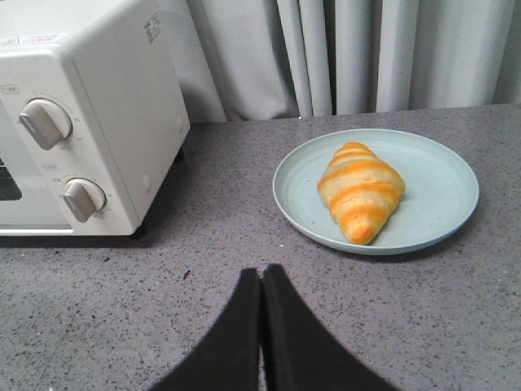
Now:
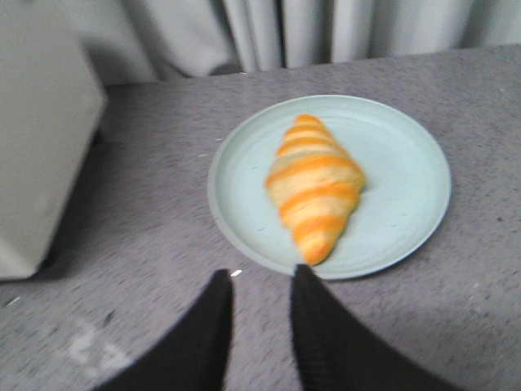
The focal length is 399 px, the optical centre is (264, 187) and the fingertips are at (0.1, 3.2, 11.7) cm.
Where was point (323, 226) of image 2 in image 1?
[367, 213]
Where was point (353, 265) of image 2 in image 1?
[393, 248]
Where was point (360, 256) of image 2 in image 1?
[399, 244]
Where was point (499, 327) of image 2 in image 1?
out of view
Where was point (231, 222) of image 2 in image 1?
[289, 214]
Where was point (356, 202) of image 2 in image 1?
[396, 205]
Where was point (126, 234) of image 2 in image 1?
[202, 220]
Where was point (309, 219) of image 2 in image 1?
[356, 207]
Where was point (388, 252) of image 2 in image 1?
[425, 241]
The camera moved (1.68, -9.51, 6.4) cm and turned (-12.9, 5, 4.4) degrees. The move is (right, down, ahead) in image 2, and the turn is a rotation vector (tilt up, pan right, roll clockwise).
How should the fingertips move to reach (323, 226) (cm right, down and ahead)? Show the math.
In image 1: (367, 213)
Lens distortion: small
Corrected for the turn = (367, 213) rotated by (12.9, -5, -4.4) degrees = (330, 116)
Disparity in y = 116 - 226 = -110 px
Pixels from centre = 116 - 187 = -71 px
Depth = (focal length × move down - pixels from centre × move ahead) / disparity = (399 × (-9.51) - (-71) × 6.4) / (-110) = (-3794.49 - (-454.4)) / (-110) = -3340.09 / (-110) = 30.4 cm
Right of the camera = (x - centre x) × depth / focal length = (323 - 264) × 30.4 / 399 = 4.5 cm
Down from the camera = (y - centre y) × depth / focal length = (226 - 187) × 30.4 / 399 = 3.0 cm
From the fingertips = (right, down, depth) - fingertips = (4.5, 3.0, 30.4) - (0.1, 3.2, 11.7) = (4.4, -0.2, 18.7) cm
Would closing now pinch that exact spot? no
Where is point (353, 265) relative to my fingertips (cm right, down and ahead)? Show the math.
In image 1: (393, 248)
Lens distortion: small
Corrected for the turn = (393, 248) rotated by (12.9, -5, -4.4) degrees = (355, 149)
Disparity in y = 149 - 265 = -116 px
Pixels from centre = 149 - 187 = -38 px
Depth = (focal length × move down - pixels from centre × move ahead) / disparity = (399 × (-9.51) - (-38) × 6.4) / (-116) = (-3794.49 - (-243.2)) / (-116) = -3551.29 / (-116) = 30.6 cm
Right of the camera = (x - centre x) × depth / focal length = (353 - 264) × 30.6 / 399 = 6.8 cm
Down from the camera = (y - centre y) × depth / focal length = (265 - 187) × 30.6 / 399 = 6.0 cm
From the fingertips = (right, down, depth) - fingertips = (6.8, 6.0, 30.6) - (0.1, 3.2, 11.7) = (6.7, 2.8, 18.9) cm
Would closing now pinch that exact spot? no
